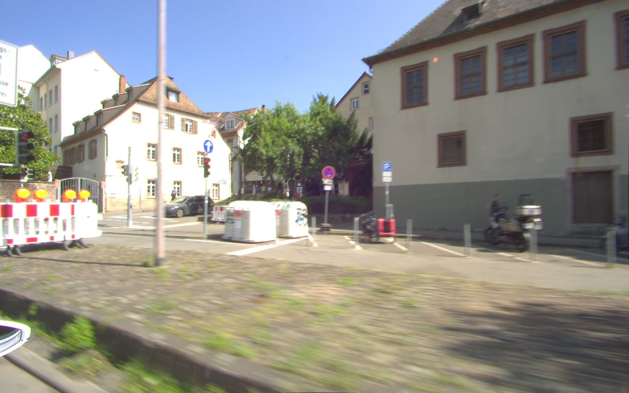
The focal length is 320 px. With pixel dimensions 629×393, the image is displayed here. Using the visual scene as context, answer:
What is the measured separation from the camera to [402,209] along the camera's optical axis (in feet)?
59.3

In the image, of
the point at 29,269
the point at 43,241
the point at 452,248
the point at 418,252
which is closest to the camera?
the point at 29,269

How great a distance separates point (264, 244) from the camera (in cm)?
1193

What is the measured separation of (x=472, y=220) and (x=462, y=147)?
11.8 feet

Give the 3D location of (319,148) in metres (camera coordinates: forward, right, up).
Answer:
(20.23, 0.27, 3.24)

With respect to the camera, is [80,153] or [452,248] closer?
[452,248]

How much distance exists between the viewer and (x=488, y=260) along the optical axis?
30.2ft

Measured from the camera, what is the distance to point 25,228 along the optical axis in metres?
15.2

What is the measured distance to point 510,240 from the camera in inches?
439

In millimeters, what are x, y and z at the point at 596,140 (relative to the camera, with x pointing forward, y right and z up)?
(14292, 12508, 2631)

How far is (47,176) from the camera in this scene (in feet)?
84.0

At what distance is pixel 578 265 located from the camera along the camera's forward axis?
338 inches

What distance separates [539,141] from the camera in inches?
574

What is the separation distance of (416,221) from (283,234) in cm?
789

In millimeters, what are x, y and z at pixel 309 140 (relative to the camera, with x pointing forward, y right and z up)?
(19421, -345, 3594)

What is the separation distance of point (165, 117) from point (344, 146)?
15.3 metres

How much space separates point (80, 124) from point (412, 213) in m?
34.3

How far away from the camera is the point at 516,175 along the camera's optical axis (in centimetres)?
1503

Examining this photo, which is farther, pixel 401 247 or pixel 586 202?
pixel 586 202

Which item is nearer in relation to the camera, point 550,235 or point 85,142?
point 550,235

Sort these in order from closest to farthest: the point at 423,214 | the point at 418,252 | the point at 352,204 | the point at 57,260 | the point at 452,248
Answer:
the point at 57,260, the point at 418,252, the point at 452,248, the point at 423,214, the point at 352,204

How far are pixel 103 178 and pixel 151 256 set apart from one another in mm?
25126

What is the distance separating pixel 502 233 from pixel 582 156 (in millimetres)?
5975
